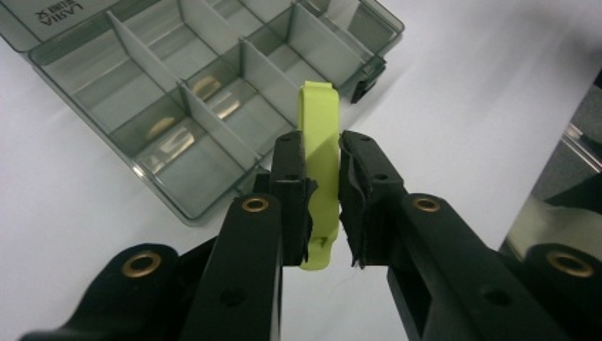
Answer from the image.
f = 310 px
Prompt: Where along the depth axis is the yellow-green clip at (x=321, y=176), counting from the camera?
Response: about 10 centimetres

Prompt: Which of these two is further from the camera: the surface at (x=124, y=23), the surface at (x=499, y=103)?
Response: the surface at (x=499, y=103)

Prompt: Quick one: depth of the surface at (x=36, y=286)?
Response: about 17 centimetres

